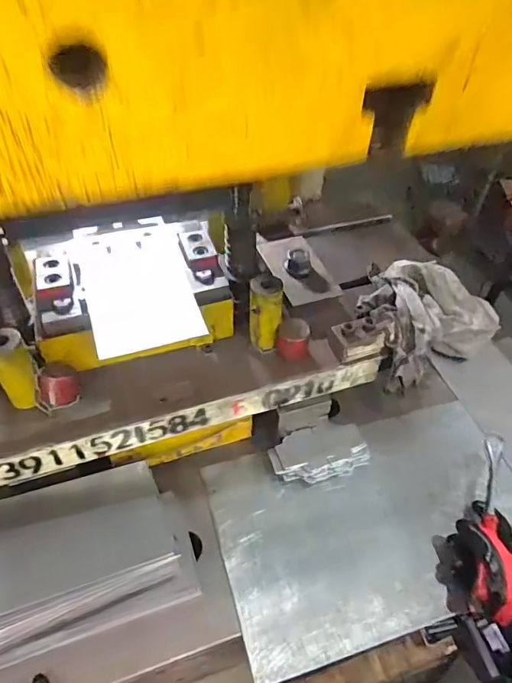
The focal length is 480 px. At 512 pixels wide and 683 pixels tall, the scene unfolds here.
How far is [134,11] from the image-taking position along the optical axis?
18.3 cm

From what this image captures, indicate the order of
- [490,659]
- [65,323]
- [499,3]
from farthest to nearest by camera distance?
1. [65,323]
2. [490,659]
3. [499,3]

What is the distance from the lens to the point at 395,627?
0.54 metres

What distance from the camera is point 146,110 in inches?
8.24

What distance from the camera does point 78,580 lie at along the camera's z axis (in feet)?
1.71

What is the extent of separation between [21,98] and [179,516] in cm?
52.7

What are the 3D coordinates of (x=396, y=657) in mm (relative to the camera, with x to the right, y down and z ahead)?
(335, 750, 1150)

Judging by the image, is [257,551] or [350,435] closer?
[257,551]

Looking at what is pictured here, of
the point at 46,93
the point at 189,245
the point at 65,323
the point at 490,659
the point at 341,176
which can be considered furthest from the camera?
the point at 341,176

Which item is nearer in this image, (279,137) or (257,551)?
(279,137)

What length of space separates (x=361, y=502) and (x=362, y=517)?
2.0cm

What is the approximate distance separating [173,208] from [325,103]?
1.622 feet

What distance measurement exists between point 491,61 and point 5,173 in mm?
242

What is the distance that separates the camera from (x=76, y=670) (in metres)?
0.52

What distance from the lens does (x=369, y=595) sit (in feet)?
1.84

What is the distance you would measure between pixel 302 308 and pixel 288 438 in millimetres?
186

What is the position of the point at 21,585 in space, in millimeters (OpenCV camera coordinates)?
(-243, 253, 502)

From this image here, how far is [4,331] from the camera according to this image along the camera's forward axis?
20.46 inches

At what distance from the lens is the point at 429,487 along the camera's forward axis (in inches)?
26.03

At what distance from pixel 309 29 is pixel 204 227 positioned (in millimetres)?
488

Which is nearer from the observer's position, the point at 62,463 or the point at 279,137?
the point at 279,137

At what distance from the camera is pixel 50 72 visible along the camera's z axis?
18.9 centimetres

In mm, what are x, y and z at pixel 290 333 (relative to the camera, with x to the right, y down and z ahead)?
(44, -10, 615)
